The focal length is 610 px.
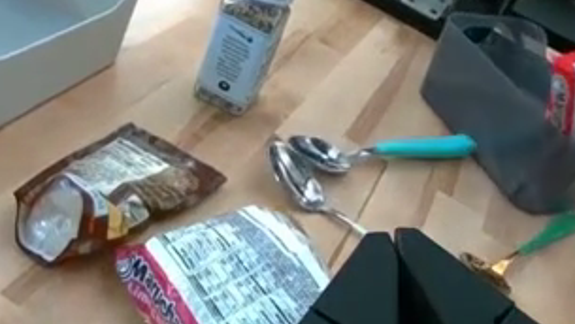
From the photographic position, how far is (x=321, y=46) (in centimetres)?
59.7

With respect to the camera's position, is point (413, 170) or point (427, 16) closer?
point (413, 170)

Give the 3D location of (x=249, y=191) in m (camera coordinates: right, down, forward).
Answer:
(-0.024, 0.019, 0.407)

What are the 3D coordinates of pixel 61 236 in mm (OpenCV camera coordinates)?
(-111, 37, 311)

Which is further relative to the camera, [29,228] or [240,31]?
[240,31]

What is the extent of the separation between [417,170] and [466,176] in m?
0.049

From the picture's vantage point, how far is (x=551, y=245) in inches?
18.73

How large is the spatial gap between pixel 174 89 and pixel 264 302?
0.770ft

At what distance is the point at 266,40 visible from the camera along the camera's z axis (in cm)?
42.6

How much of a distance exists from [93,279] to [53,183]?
5.3 cm

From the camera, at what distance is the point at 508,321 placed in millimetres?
70

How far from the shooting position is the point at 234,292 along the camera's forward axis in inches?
10.98

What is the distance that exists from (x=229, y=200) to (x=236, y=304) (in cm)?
12.7

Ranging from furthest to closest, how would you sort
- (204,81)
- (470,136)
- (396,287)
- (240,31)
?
(470,136), (204,81), (240,31), (396,287)

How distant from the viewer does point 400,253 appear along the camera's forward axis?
0.308 ft

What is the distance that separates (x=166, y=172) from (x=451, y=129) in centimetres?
28.7

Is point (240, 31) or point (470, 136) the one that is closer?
point (240, 31)

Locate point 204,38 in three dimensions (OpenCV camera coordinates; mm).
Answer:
(-70, -107, 533)

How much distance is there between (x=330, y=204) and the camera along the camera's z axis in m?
0.425

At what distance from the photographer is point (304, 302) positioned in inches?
10.92

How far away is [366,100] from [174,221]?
246 millimetres

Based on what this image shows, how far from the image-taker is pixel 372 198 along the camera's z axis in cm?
44.6

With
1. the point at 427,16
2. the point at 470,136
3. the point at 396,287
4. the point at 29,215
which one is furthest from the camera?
the point at 427,16
